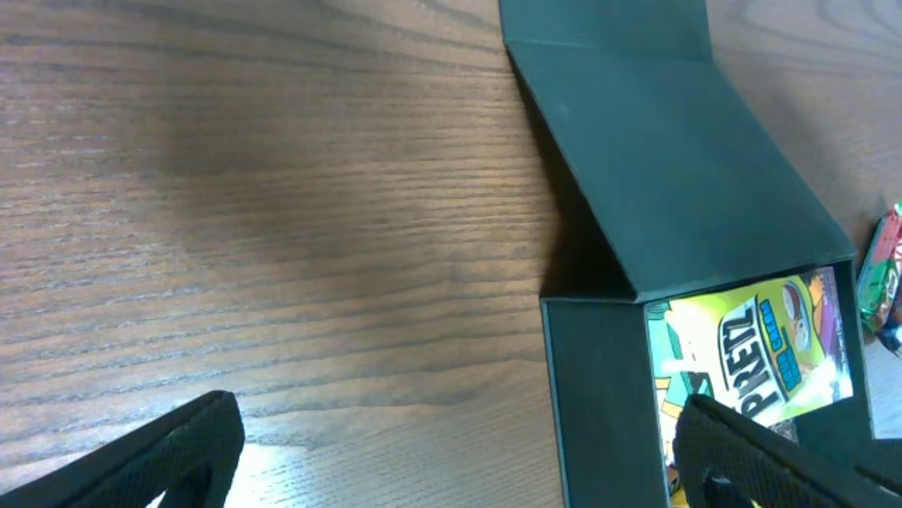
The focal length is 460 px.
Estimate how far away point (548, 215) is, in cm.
29.6
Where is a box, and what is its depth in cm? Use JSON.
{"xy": [712, 219], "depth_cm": 26.0}
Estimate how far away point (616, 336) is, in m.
0.236
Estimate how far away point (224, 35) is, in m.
0.222
